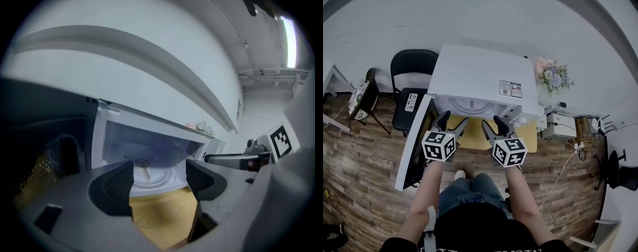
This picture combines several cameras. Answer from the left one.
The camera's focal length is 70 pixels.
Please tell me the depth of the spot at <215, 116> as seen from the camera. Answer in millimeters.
About 1061 mm
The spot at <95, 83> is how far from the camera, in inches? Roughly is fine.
About 16 in
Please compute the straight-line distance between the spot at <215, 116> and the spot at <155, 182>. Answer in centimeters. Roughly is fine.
About 133 cm
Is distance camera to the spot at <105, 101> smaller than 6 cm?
No
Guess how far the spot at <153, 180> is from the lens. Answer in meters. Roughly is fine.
About 0.22 m
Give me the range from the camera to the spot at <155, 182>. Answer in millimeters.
About 214 mm
